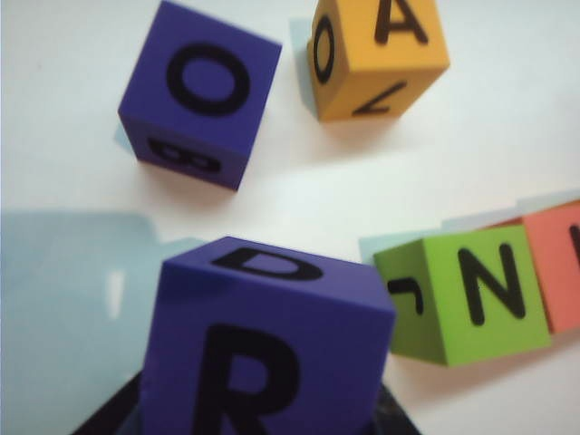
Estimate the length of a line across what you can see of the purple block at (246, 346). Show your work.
Real size: about 5.0 cm
Opposite edges: (151, 329), (381, 371)
Apparent size = sqrt((381 - 151)^2 + (371 - 329)^2) = 234 px
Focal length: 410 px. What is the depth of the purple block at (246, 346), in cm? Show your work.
Depth = focal length * real size / apparent size = 410 * 5.0 / 234 = 8.8 cm
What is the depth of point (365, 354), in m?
0.085
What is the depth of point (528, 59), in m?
0.264
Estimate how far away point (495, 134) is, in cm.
24.6
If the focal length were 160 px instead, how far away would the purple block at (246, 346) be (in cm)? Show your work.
Depth = focal length * real size / apparent size = 160 * 5.0 / 234 = 3.4 cm
